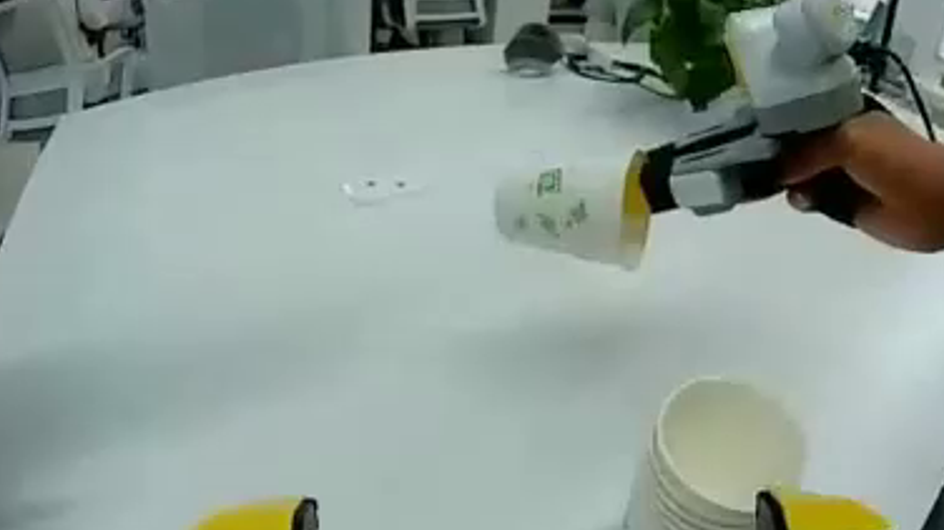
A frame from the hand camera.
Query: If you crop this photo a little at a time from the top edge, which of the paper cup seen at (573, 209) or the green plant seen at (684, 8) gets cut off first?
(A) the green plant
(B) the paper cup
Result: A
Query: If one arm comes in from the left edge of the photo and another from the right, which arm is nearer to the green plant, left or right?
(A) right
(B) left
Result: A
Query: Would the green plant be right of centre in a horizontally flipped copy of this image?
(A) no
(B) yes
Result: A
